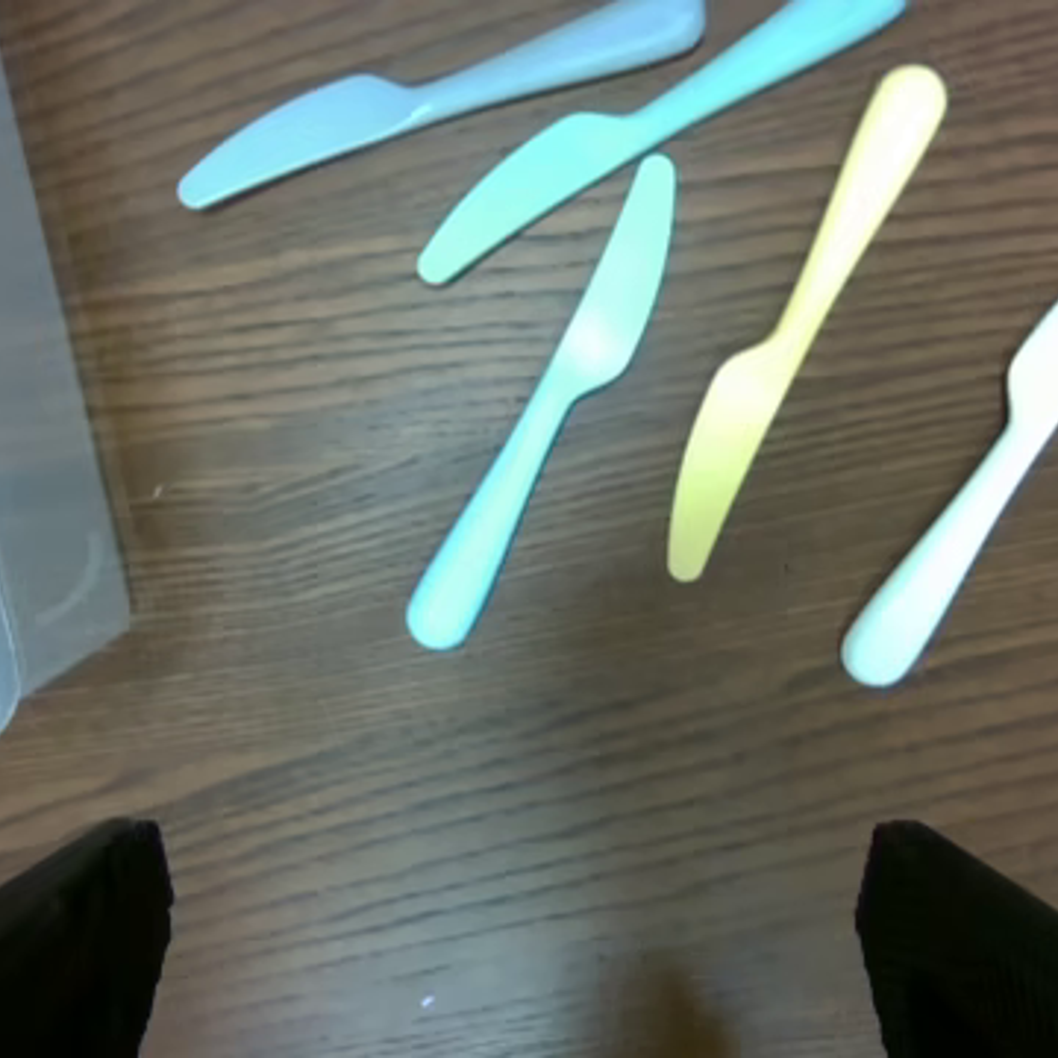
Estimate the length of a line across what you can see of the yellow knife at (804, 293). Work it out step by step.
True size ≈ 16.9 cm
Opposite edges: (667, 553), (924, 67)
Apparent size = √((924 - 667)² + (553 - 67)²) = 550 px
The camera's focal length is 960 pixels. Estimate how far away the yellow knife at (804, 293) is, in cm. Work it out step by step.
Depth = focal length · true size / apparent size = 960 · 16.9 / 550 = 29.5 cm
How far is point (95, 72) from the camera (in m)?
0.31
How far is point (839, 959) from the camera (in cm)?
32.3
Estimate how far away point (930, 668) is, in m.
0.31
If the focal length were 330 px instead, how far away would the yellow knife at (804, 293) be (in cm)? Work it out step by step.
Depth = focal length · true size / apparent size = 330 · 16.9 / 550 = 10.1 cm
